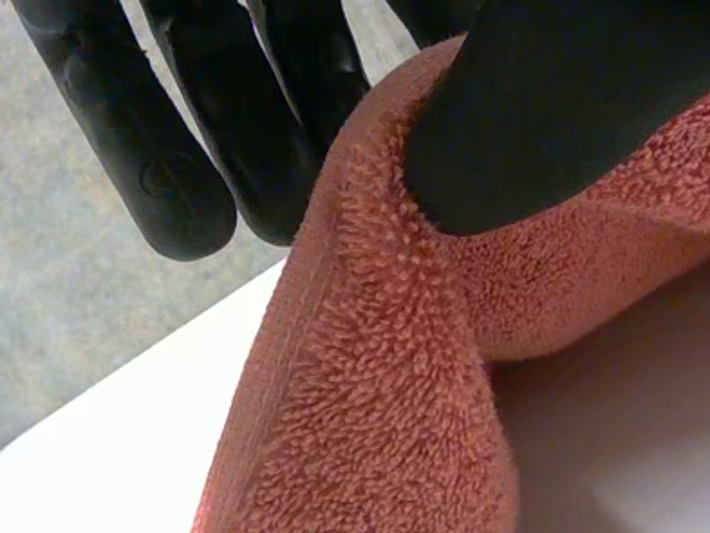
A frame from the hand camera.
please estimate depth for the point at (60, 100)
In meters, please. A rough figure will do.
0.65 meters
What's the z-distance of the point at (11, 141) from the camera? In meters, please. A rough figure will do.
0.65 meters
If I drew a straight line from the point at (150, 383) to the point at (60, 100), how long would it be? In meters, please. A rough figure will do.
0.27 meters
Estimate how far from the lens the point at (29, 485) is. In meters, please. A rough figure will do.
0.58 meters
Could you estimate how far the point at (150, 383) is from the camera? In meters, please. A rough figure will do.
0.62 meters
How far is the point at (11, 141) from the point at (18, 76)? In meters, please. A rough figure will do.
0.06 meters
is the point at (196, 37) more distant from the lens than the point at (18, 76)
no
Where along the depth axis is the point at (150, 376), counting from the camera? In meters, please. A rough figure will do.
0.64 meters
